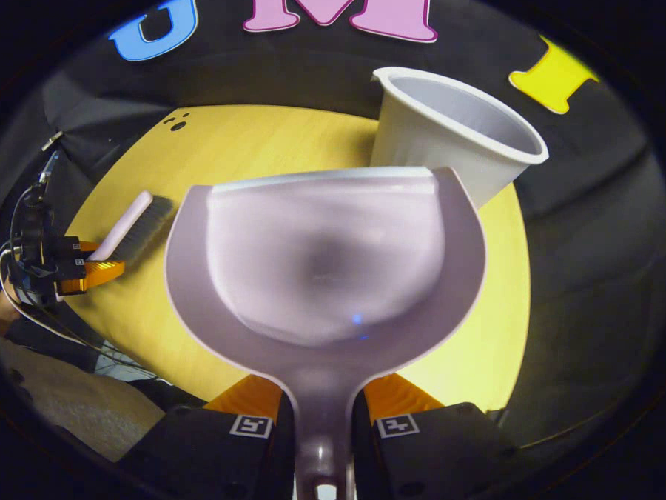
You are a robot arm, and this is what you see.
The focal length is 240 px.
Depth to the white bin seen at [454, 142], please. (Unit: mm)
179 mm

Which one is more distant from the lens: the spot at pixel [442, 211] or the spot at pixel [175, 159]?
the spot at pixel [175, 159]

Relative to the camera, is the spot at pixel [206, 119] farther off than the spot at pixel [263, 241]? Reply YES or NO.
YES

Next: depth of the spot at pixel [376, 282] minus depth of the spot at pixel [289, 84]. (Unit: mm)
-306 mm

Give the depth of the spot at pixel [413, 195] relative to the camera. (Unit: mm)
166 mm

